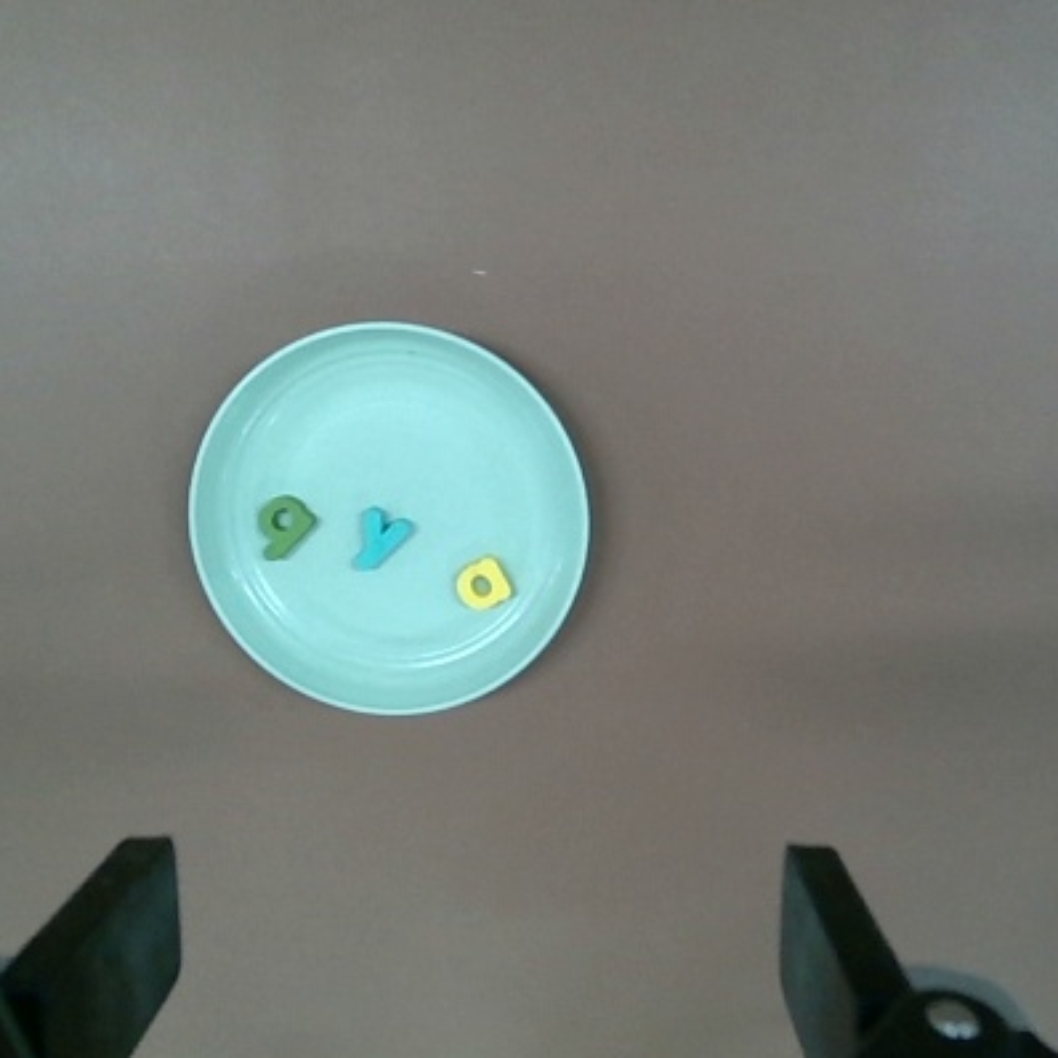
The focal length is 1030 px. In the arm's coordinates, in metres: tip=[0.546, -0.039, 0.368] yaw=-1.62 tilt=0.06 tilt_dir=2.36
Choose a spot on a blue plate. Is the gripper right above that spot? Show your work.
Blue plate: pixel (381, 421)
Spot straight below the gripper: (554, 501)
Gap right in the image ≈ -0.086 m
Gap up in the image ≈ 0.041 m
Image right, in the arm's axes = (cos(yaw), sin(yaw)) = (cos(-1.62), sin(-1.62)) = (-0.049, -0.999)
Image up, in the arm's axes = (-sin(yaw), cos(yaw)) = (0.999, -0.049)
Move = gap right × image right + gap up × image up = -0.086 × (-0.049, -0.999) + 0.041 × (0.999, -0.049) = (0.045, 0.084) m
Goal = tip + move = (0.546, -0.039) + (0.045, 0.084) = (0.591, 0.045) m
Length of the move = √(0.045² + 0.084²) = 0.095 m
Lined up (within 0.02 m)? 0.095 ≥ 0.02, so no
